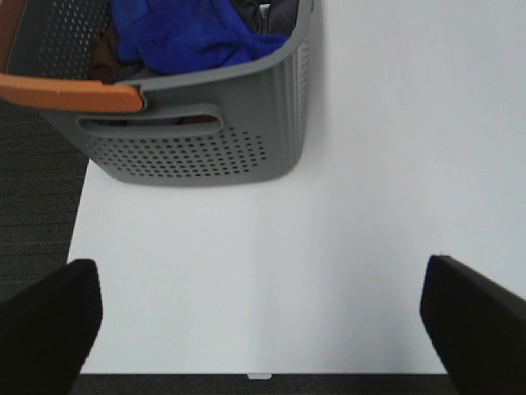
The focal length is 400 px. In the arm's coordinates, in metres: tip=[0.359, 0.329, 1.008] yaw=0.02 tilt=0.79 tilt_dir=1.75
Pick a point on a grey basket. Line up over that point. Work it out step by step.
Grey basket: at (205, 141)
Going straight down, the gripper lands at: (299, 337)
Offset right in the image ~ -0.074 m
Offset up in the image ~ 0.156 m
Image right, in the arm's axes = (cos(yaw), sin(yaw)) = (cos(0.02), sin(0.02)) = (1.000, 0.020)
Image up, in the arm's axes = (-sin(yaw), cos(yaw)) = (-0.020, 1.000)
Move = offset right * image right + offset up * image up = -0.074 * (1.000, 0.020) + 0.156 * (-0.020, 1.000) = (-0.077, 0.155) m
Target = tip + move = (0.359, 0.329) + (-0.077, 0.155) = (0.282, 0.484) m
Distance to move = sqrt((-0.077)**2 + 0.155**2) = 0.173 m
Lined up to begin with (within 0.02 m)? 0.173 >= 0.02, so no
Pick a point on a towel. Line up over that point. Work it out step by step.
Towel: at (185, 32)
Going straight down, the gripper lands at: (299, 337)
Offset right in the image ~ -0.117 m
Offset up in the image ~ 0.316 m
Image right, in the arm's axes = (cos(yaw), sin(yaw)) = (cos(0.02), sin(0.02)) = (1.000, 0.020)
Image up, in the arm's axes = (-sin(yaw), cos(yaw)) = (-0.020, 1.000)
Move = offset right * image right + offset up * image up = -0.117 * (1.000, 0.020) + 0.316 * (-0.020, 1.000) = (-0.123, 0.314) m
Target = tip + move = (0.359, 0.329) + (-0.123, 0.314) = (0.236, 0.643) m
Distance to move = sqrt((-0.123)**2 + 0.314**2) = 0.337 m
Lined up to begin with (within 0.02 m)? 0.337 >= 0.02, so no
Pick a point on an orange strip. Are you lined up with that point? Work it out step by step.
Orange strip: at (71, 92)
Going straight down, the gripper lands at: (299, 337)
Offset right in the image ~ -0.149 m
Offset up in the image ~ 0.152 m
Image right, in the arm's axes = (cos(yaw), sin(yaw)) = (cos(0.02), sin(0.02)) = (1.000, 0.020)
Image up, in the arm's axes = (-sin(yaw), cos(yaw)) = (-0.020, 1.000)
Move = offset right * image right + offset up * image up = -0.149 * (1.000, 0.020) + 0.152 * (-0.020, 1.000) = (-0.152, 0.149) m
Target = tip + move = (0.359, 0.329) + (-0.152, 0.149) = (0.207, 0.478) m
Distance to move = sqrt((-0.152)**2 + 0.149**2) = 0.213 m
Lined up (within 0.02 m)? 0.213 >= 0.02, so no
